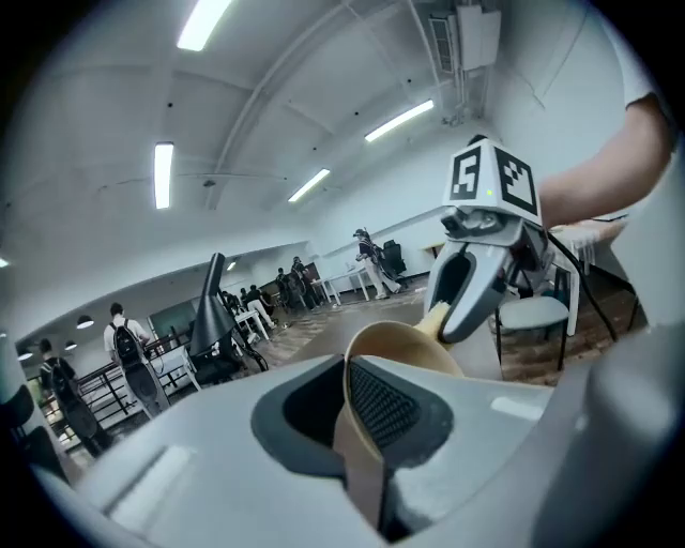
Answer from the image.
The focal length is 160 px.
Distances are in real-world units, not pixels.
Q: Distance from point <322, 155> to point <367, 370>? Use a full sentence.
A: Measured in 3D, the distance from point <367, 370> to point <322, 155> is 3.85 m.
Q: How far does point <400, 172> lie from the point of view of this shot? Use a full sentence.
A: Point <400, 172> appears at a camera distance of 3.20 m.
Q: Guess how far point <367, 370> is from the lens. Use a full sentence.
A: In this image, the depth of point <367, 370> is roughly 0.09 m.
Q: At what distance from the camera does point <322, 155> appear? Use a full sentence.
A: The camera is separated from point <322, 155> by 2.90 m.
